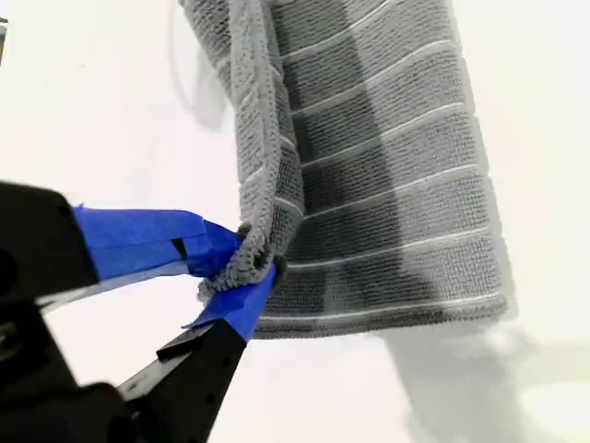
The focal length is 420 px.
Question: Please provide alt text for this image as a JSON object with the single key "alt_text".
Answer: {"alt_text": "A black gripper with blue-covered fingers pinches the edge of a grey striped towel on a white surface."}

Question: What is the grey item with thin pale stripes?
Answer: It is a towel or similar cloth.

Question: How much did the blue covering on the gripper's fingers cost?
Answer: The cost of the blue covering cannot be determined from the photo.

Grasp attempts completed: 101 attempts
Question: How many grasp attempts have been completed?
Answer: A total of 101 attempts have been completed.

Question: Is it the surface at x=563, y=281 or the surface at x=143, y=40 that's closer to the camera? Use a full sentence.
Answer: For the surface at x=563, y=281 versus the surface at x=143, y=40, closer to the camera is the surface at x=563, y=281.

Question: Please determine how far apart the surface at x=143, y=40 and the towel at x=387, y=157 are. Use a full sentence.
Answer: The segment joining the surface at x=143, y=40 and the towel at x=387, y=157 has a length of 15.6 cm.

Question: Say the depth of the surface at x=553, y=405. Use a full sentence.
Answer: In this image, the depth of the surface at x=553, y=405 is roughly 15.4 cm.

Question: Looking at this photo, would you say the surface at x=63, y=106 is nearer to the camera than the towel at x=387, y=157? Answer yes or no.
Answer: no

